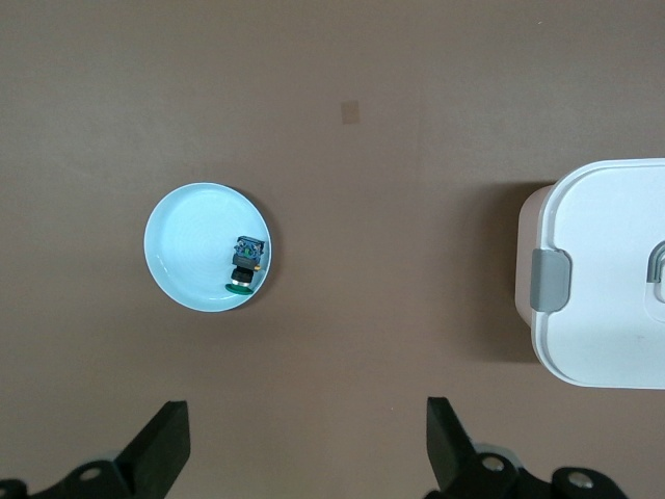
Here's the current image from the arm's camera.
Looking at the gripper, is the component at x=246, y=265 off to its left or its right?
left
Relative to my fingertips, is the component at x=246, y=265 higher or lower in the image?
higher
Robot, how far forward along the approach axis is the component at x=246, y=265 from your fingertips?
approx. 39.2 cm
